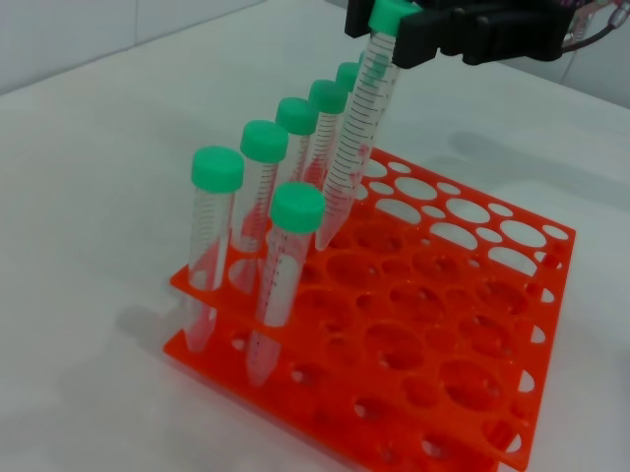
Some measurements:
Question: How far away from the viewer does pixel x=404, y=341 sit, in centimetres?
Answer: 27.7 cm

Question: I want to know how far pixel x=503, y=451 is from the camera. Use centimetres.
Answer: 23.3 cm

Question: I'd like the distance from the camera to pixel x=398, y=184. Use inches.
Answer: 19.2 in

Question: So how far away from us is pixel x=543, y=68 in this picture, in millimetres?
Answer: 821 mm

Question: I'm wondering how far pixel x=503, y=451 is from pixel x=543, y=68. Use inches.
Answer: 27.9 in

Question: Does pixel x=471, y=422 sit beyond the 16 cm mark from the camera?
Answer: yes

